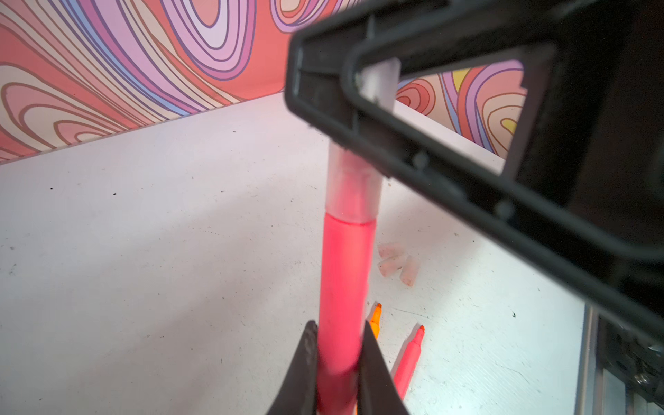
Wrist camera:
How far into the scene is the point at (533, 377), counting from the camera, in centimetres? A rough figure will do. I'd estimate 25 cm.
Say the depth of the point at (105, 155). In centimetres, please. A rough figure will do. Somewhere near 37 cm.
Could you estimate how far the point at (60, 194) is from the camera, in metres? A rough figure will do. Roughly 0.32 m.
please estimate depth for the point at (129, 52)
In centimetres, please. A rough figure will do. It's about 39 cm away.
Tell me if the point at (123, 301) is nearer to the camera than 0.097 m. no
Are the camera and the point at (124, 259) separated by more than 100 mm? yes
